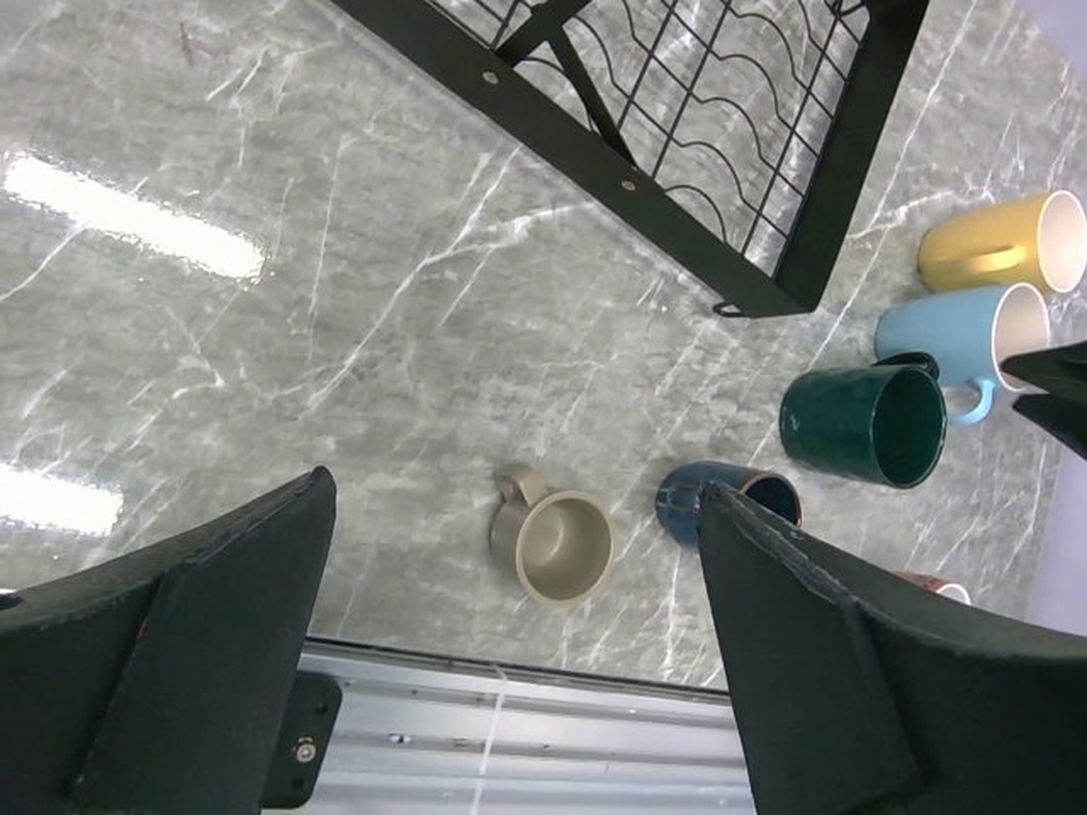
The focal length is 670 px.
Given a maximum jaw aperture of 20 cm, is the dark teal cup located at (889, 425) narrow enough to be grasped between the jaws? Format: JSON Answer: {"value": true}
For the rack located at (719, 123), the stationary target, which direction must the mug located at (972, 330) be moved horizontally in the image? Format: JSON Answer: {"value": "left"}
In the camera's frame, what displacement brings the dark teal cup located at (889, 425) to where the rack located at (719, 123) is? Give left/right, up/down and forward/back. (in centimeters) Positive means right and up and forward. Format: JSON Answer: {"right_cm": -14.7, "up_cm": 21.2, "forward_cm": -5.4}
